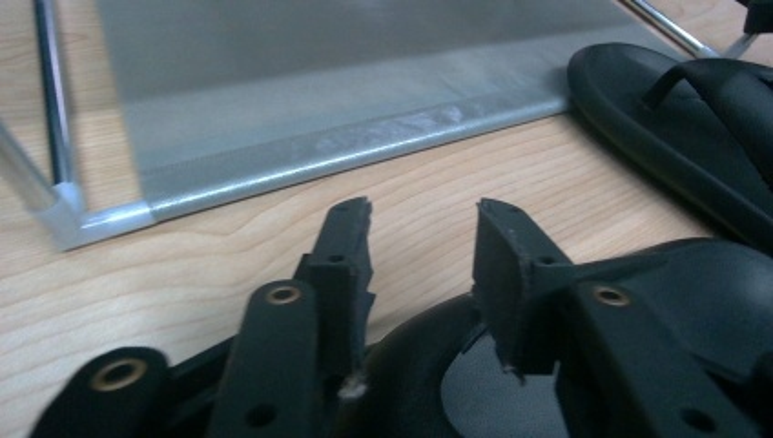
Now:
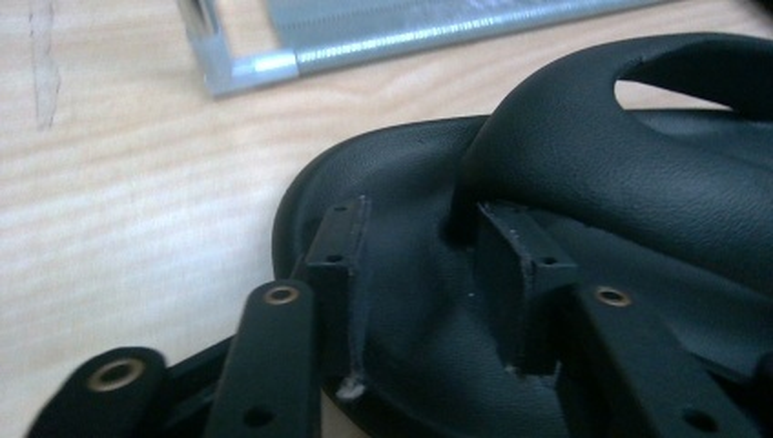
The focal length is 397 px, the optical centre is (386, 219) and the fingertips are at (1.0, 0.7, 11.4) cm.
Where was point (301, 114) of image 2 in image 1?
[156, 259]
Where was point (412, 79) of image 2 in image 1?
[271, 217]
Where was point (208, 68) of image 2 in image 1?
[51, 229]
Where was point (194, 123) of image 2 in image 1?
[38, 276]
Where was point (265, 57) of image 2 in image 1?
[117, 210]
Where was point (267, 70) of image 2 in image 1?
[119, 220]
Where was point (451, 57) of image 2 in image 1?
[310, 191]
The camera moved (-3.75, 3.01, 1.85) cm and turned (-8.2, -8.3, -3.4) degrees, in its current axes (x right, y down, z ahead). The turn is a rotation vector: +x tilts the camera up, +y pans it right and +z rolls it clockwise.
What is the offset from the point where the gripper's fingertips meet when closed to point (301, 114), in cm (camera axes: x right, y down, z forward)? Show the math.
Same point in image 1: (156, 259)
Lens distortion: small
Without the rotation = (156, 259) rotated by (8.2, 8.3, 3.4) degrees = (228, 190)
Parallax in y = 190 - 114 = 76 px
Pixels from centre = 190 - 219 = -29 px
Depth = (focal length · move down - pixels from centre · move ahead) / parallax = (397 · 3.01 - (-29) · 1.85) / 76 = (1194.97 - (-53.65)) / 76 = 1248.62 / 76 = 16.4 cm
Right of the camera = (x - centre x) · depth / focal length = (301 - 386) · 16.4 / 397 = -3.5 cm
Down from the camera = (y - centre y) · depth / focal length = (114 - 219) · 16.4 / 397 = -4.3 cm
Offset = (right, down, depth) - fingertips = (-3.5, -4.3, 16.4) - (1.0, 0.7, 11.4) = (-4.5, -5.0, 5.0) cm
Would the fingertips close on that exact spot? no
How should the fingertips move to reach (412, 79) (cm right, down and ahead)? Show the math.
Same point in image 1: (271, 217)
Lens distortion: small
Without the rotation = (271, 217) rotated by (8.2, 8.3, 3.4) degrees = (332, 156)
Parallax in x = 332 - 412 = -80 px
Pixels from centre = 332 - 386 = -54 px
Depth = (focal length · move right - pixels from centre · move ahead) / parallax = (397 · (-3.75) - (-54) · 1.85) / (-80) = (-1488.75 - (-99.9)) / (-80) = -1388.85 / (-80) = 17.4 cm
Right of the camera = (x - centre x) · depth / focal length = (412 - 386) · 17.4 / 397 = 1.1 cm
Down from the camera = (y - centre y) · depth / focal length = (79 - 219) · 17.4 / 397 = -6.1 cm
Offset = (right, down, depth) - fingertips = (1.1, -6.1, 17.4) - (1.0, 0.7, 11.4) = (0.1, -6.8, 6.0) cm
Would the fingertips close on that exact spot? no
